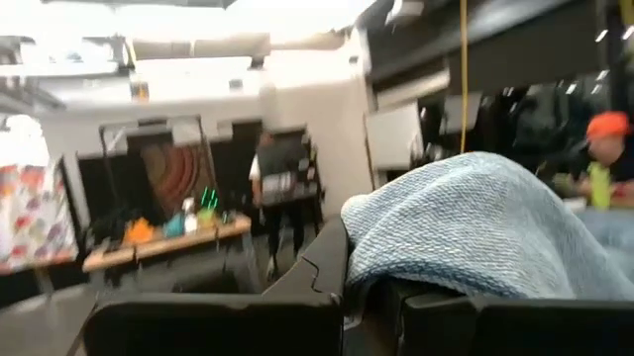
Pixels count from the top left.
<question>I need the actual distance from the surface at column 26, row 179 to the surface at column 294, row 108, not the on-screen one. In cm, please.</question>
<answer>It comes to 255.7 centimetres.</answer>
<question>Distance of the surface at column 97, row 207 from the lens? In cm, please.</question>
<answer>I'd say 280.7 centimetres.</answer>
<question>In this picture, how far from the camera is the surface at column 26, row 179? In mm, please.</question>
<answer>2650 millimetres from the camera.</answer>
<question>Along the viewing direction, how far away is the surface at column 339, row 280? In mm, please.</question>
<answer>The camera is 65 millimetres from the surface at column 339, row 280.</answer>
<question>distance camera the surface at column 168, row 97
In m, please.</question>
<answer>Roughly 3.262 metres.</answer>
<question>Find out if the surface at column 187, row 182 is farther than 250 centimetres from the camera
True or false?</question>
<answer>true</answer>
